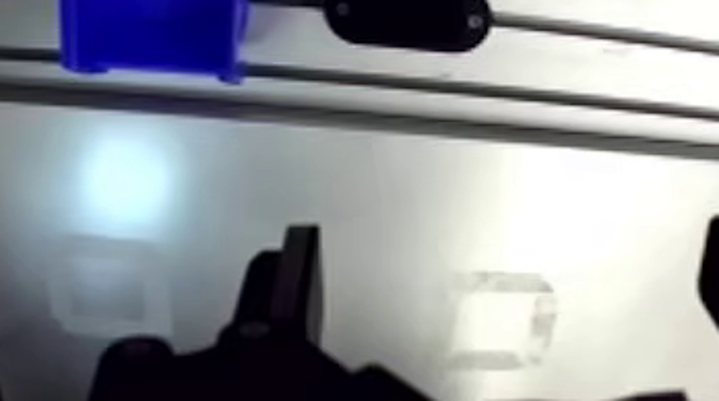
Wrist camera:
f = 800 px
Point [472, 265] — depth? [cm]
58.1cm
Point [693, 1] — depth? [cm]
48.4cm
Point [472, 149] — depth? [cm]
53.1cm
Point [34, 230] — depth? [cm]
55.5cm
